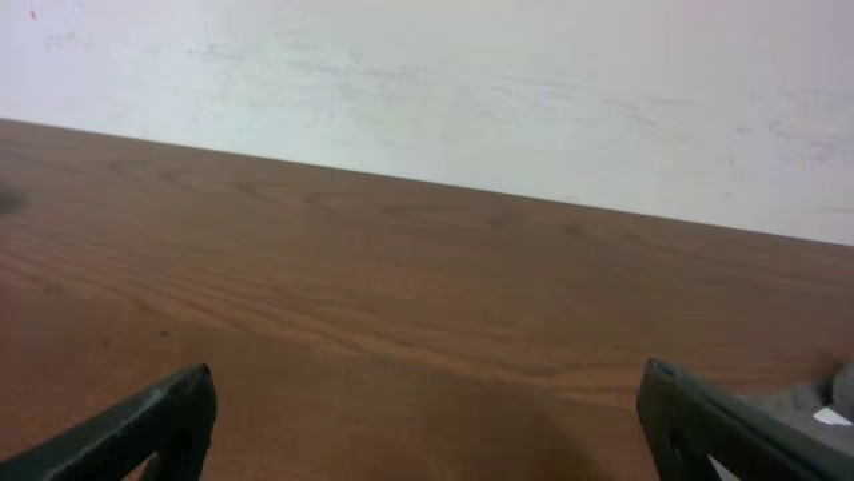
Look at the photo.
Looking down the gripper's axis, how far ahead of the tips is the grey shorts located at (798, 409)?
around 16.5 centimetres
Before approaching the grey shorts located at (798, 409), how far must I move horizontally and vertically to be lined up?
right 27.5 centimetres, down 17.4 centimetres
